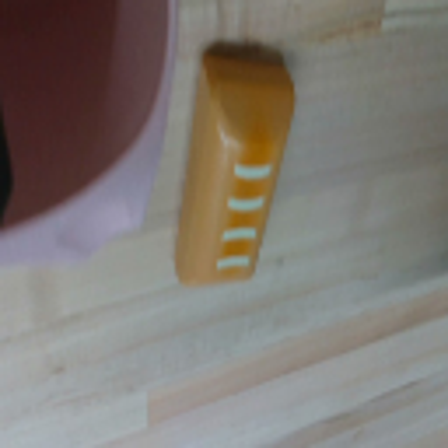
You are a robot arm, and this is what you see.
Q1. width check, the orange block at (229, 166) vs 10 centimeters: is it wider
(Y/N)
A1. N

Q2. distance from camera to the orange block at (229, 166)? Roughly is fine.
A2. 8 inches

